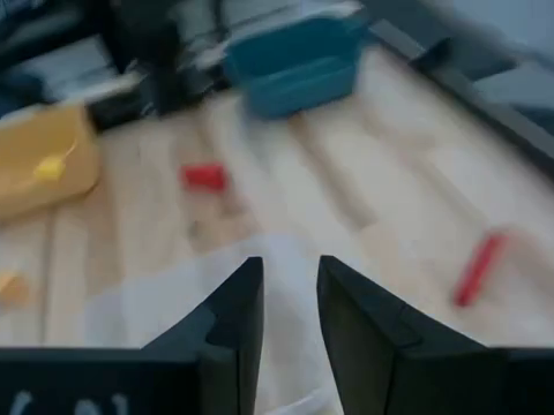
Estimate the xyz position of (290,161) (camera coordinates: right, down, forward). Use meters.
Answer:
(0.017, -0.063, 0.518)

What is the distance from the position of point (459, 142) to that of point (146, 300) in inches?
17.17

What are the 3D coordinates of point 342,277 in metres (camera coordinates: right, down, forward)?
(0.015, 0.017, 0.090)

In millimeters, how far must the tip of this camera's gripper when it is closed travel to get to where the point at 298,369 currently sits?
262

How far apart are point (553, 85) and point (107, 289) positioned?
2224mm

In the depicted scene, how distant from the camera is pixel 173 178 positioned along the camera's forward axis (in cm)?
52.9

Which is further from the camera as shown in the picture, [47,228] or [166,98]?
[166,98]

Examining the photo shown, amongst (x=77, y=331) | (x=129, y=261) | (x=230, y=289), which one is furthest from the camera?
(x=129, y=261)

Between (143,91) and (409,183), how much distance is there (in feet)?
1.524

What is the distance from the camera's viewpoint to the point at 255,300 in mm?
79

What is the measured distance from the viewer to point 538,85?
189.9cm

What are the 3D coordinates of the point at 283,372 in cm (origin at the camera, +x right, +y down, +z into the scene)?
(0.5, 15.1, 33.8)

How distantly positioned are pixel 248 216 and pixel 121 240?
16.7 centimetres

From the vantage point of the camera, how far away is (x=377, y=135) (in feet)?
1.735

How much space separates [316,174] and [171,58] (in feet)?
1.030

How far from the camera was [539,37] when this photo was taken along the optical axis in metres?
2.163

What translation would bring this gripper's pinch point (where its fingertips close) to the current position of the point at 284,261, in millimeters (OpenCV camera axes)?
(4, 40, 305)

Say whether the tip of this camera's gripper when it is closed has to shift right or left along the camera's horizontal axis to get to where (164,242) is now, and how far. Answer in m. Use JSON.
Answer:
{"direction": "left", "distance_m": 0.143}

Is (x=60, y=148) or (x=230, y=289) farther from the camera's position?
(x=60, y=148)

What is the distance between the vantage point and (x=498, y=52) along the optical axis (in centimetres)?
213.9

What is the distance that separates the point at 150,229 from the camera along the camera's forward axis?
471 millimetres

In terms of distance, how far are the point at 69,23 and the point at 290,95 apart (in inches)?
25.75

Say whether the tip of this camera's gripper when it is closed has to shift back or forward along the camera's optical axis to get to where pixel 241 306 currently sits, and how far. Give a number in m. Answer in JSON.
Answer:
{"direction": "back", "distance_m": 0.037}

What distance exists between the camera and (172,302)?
0.399m

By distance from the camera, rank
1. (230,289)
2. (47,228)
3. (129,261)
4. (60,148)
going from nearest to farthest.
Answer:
1. (230,289)
2. (129,261)
3. (47,228)
4. (60,148)

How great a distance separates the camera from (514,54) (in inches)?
82.62
